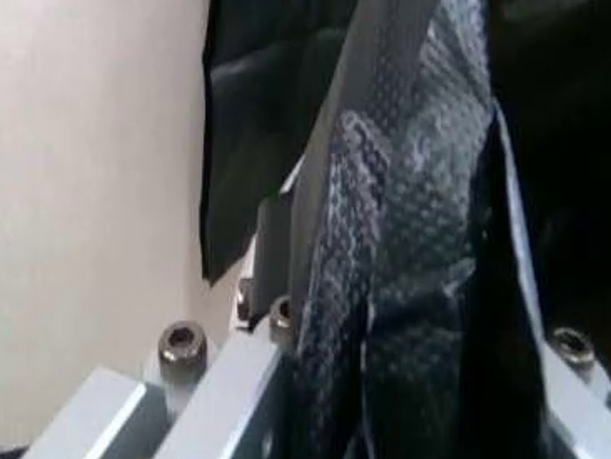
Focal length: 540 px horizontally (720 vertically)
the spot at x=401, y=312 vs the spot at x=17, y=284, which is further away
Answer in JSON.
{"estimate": "spot at x=17, y=284"}

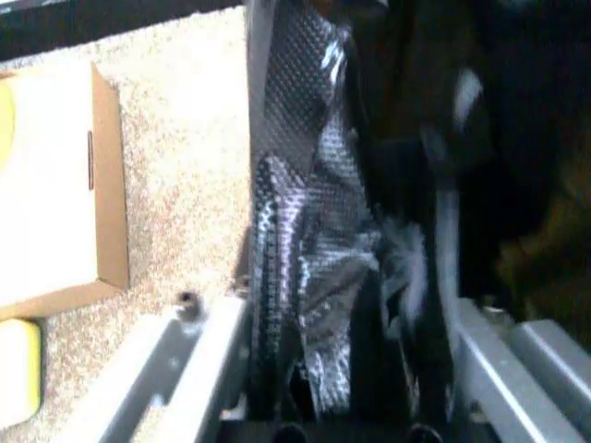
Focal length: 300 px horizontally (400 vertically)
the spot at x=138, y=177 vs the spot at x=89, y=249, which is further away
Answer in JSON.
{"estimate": "spot at x=138, y=177"}

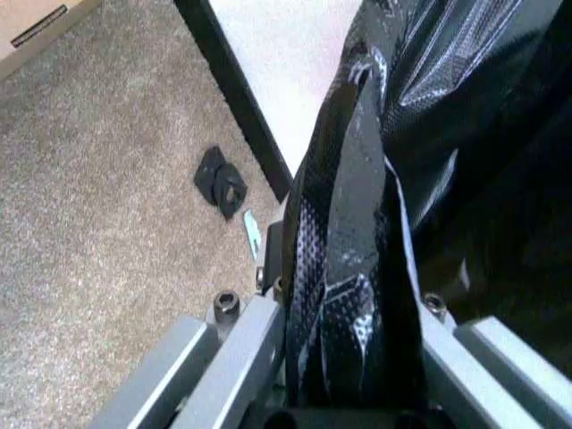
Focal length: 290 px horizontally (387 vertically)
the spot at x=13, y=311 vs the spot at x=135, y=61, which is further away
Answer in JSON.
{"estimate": "spot at x=135, y=61"}

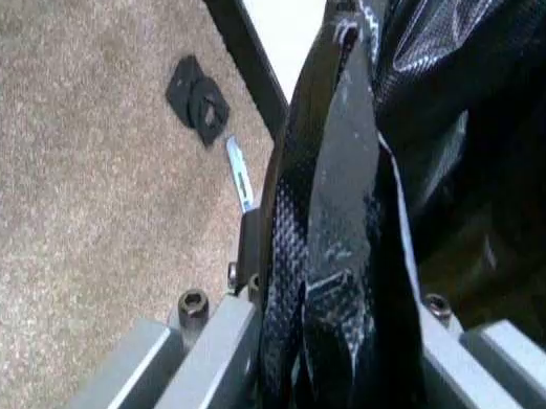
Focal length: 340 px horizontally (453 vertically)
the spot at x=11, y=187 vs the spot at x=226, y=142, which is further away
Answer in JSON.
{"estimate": "spot at x=226, y=142"}

